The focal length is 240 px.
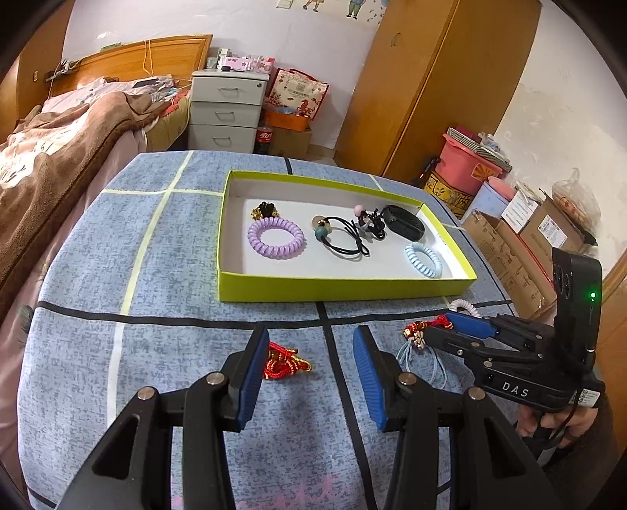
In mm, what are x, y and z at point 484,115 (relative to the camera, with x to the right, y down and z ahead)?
(886, -783, 787)

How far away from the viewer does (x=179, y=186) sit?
250 millimetres

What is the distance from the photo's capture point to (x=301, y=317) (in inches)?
7.21

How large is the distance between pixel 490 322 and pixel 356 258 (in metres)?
0.154

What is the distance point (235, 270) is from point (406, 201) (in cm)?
25.9

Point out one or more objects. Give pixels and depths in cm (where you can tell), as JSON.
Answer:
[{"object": "pink bin", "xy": [466, 165], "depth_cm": 82.2}, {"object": "small red knotted cord", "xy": [288, 363]}, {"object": "brown blanket", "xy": [59, 157]}]

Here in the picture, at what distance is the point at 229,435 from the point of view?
0.112 meters

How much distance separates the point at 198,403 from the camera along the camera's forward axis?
0.061 meters

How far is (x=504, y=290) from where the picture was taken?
30.1 cm

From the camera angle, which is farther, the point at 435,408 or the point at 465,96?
the point at 465,96

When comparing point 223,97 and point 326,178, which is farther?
point 223,97

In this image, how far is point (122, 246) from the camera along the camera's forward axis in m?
0.171

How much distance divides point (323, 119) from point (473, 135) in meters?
1.106

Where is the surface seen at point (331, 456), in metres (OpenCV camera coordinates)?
(0.014, 0.116, 0.117)

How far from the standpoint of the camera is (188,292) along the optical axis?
0.168 meters

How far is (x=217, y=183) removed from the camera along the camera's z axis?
0.891ft

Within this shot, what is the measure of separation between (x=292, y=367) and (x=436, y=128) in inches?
46.47
